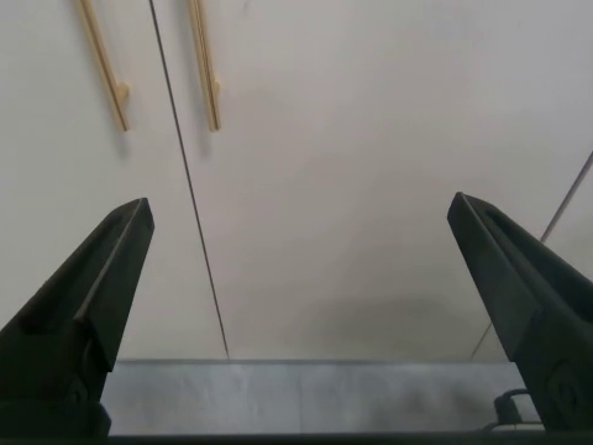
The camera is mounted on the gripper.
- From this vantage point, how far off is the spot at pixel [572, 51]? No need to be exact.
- 33cm
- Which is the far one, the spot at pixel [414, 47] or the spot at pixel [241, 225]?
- the spot at pixel [241, 225]
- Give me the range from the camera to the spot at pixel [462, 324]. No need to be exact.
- 61cm
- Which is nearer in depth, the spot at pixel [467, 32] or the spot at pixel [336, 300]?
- the spot at pixel [467, 32]
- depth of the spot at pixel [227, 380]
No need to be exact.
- 80cm
